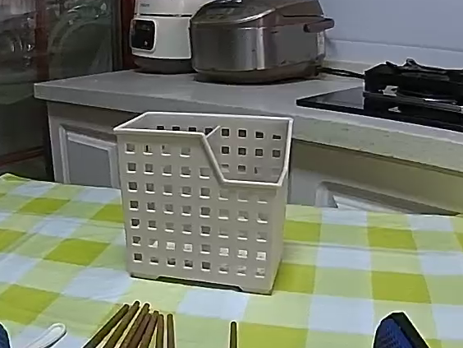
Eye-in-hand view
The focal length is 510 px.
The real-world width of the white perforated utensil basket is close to 14.8 centimetres.
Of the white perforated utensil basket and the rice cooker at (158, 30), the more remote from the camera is the rice cooker.
